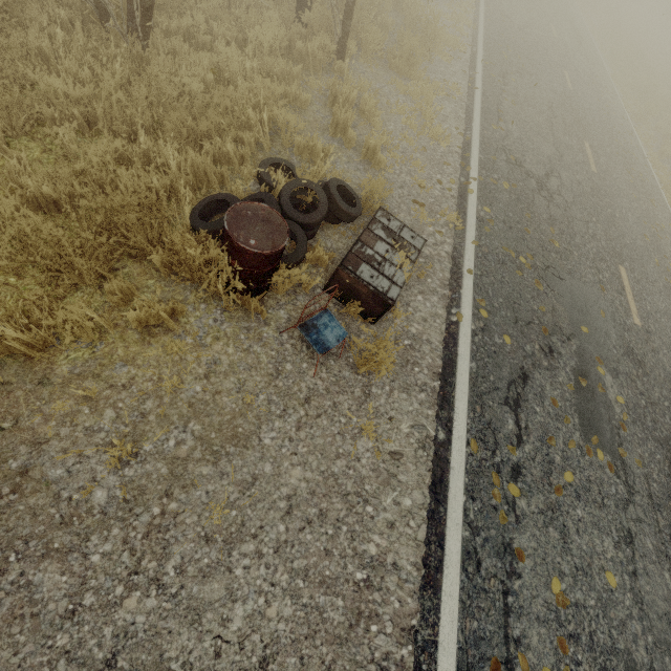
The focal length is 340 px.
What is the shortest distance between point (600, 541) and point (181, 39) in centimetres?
834

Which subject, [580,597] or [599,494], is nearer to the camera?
[580,597]

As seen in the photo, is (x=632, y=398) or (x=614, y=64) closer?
(x=632, y=398)

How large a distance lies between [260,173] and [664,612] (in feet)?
22.4

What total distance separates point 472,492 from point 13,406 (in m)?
4.18

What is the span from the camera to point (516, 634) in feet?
9.86

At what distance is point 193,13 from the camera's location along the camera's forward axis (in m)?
5.18

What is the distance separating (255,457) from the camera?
3004 millimetres

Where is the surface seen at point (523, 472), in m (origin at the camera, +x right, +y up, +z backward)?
(2.13, -1.55, -3.80)

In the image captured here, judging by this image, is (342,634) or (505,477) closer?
(342,634)

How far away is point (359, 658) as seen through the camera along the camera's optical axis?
2.65 meters

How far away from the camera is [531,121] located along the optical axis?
866 cm

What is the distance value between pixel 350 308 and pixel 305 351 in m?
0.79

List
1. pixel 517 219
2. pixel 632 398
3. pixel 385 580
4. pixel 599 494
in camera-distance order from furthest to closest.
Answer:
1. pixel 517 219
2. pixel 632 398
3. pixel 599 494
4. pixel 385 580

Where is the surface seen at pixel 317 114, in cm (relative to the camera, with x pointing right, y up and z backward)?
(-31, 371, -563)

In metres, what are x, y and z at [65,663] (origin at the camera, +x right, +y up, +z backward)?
(-1.68, -2.04, -2.09)

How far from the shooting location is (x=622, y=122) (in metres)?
12.4

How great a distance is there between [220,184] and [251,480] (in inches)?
140

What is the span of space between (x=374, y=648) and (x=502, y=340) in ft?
12.2

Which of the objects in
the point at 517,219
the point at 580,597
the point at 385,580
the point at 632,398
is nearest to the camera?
the point at 385,580

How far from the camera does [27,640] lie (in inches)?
81.7

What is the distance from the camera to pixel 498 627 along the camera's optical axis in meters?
2.99

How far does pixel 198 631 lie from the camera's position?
93.7 inches
